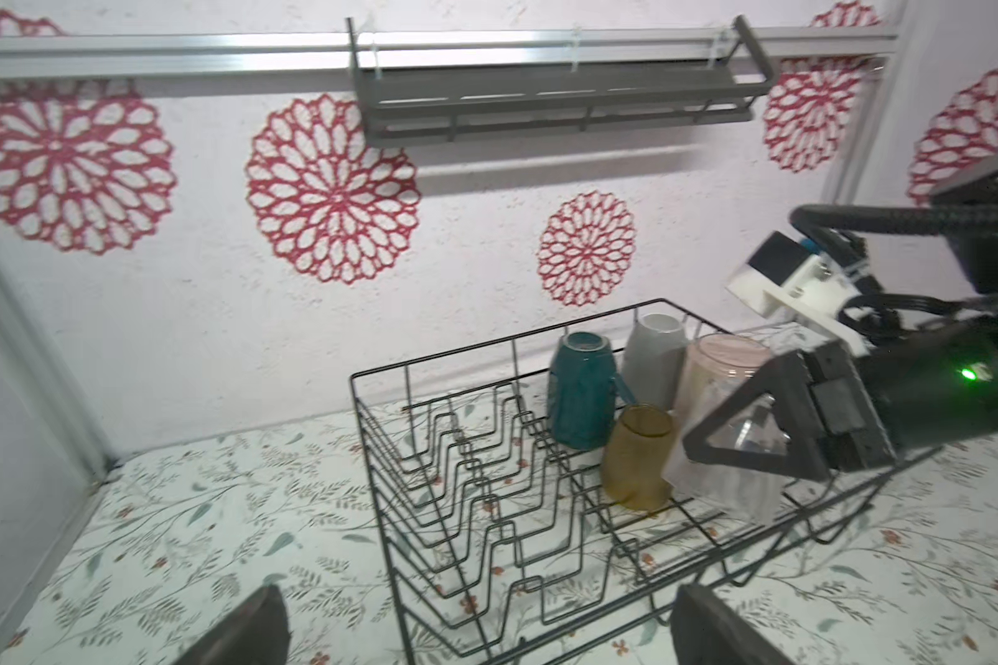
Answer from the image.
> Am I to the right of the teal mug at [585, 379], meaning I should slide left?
No
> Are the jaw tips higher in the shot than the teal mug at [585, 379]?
No.
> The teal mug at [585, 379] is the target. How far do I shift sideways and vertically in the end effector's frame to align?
The alignment correction needed for the teal mug at [585, 379] in the gripper frame is 99 mm to the right and 124 mm down.
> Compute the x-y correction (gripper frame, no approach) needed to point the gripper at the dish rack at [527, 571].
Go 32 mm to the right and 242 mm down.
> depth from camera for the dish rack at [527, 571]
Estimated at 385 mm.
